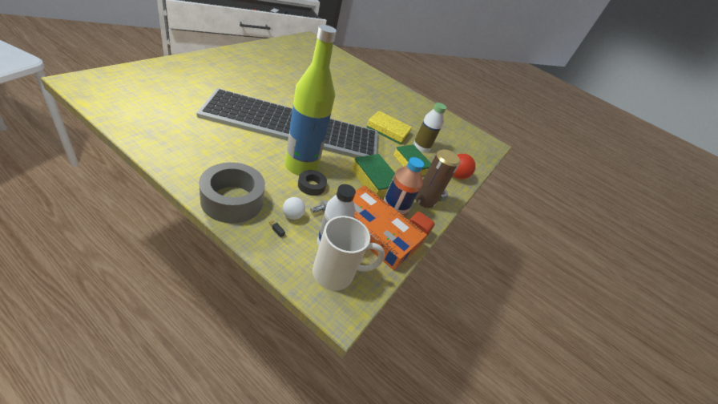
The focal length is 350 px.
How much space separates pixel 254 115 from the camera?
0.851 m

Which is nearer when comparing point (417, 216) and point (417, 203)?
point (417, 216)

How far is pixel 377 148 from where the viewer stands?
2.927ft

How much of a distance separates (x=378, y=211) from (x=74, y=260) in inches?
46.17

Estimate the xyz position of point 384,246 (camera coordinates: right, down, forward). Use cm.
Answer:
(4.6, 8.1, 63.4)

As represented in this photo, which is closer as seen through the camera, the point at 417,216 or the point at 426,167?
the point at 417,216

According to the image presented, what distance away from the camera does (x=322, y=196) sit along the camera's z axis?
0.735 meters

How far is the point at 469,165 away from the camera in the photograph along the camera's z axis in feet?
2.839

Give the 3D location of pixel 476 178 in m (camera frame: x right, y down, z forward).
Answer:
(0.317, -0.064, 0.938)

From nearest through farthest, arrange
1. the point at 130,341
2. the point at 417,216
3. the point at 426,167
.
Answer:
the point at 417,216, the point at 426,167, the point at 130,341

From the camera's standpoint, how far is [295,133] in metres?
0.696

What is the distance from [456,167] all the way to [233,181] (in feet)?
1.467

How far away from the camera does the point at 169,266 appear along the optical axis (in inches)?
50.74

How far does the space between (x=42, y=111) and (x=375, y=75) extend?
163.8 cm

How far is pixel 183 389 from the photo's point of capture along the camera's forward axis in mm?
1032

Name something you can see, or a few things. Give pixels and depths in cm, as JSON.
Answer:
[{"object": "can", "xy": [437, 178], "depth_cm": 73.2}, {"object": "sponge", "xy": [389, 127], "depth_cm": 95.6}, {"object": "keyboard", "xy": [279, 122], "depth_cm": 85.4}]

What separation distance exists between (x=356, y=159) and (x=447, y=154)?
0.661 feet

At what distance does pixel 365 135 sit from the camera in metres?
0.915
